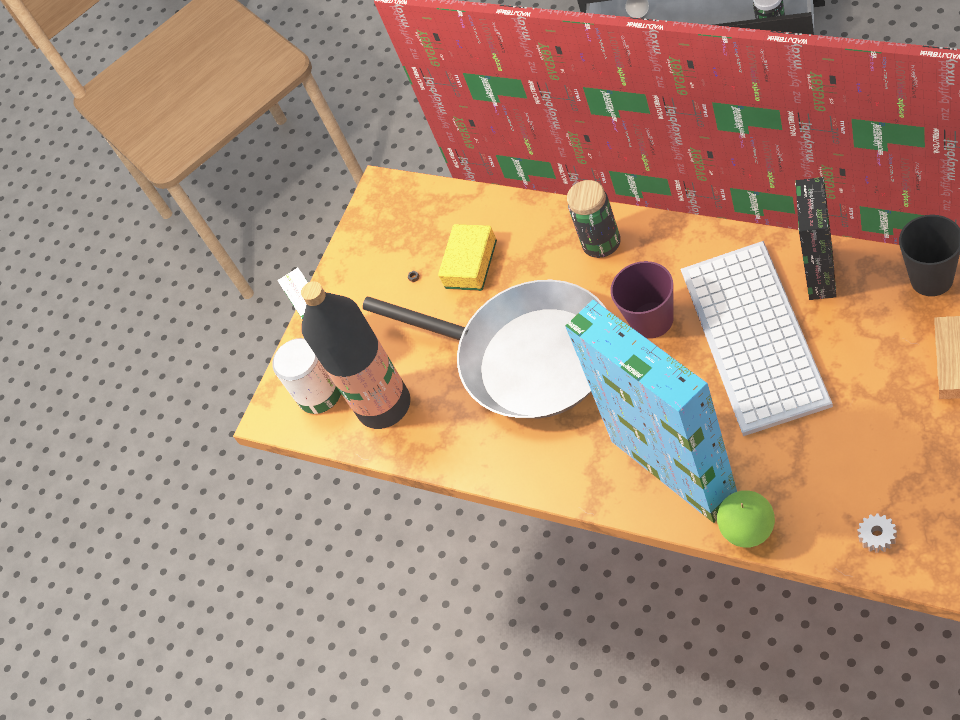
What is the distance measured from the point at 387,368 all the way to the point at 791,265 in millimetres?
617

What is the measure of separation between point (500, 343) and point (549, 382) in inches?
4.35

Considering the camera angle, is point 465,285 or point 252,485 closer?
point 465,285

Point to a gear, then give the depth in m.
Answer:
(877, 526), 1.972 m

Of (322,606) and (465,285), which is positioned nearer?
(465,285)

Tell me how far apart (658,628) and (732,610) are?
0.145m

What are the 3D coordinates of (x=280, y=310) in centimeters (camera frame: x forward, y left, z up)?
(354.2, 46.9, 11.6)

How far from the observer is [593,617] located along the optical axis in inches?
115.29

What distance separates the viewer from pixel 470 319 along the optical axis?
228.2cm

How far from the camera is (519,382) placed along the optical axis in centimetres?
224.9

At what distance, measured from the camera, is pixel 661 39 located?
232.1cm

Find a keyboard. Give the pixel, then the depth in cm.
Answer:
[755,339], 216.8 cm

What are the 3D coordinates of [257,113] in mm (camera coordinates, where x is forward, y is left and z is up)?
(3262, 482, 534)

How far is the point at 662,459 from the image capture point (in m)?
2.013

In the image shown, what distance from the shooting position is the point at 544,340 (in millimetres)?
2276

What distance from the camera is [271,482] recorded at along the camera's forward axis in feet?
10.805

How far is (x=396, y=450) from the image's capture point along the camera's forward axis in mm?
2248

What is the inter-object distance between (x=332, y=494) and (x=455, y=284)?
1.002 m

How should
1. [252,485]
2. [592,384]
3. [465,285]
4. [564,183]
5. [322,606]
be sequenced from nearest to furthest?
[592,384] → [465,285] → [564,183] → [322,606] → [252,485]
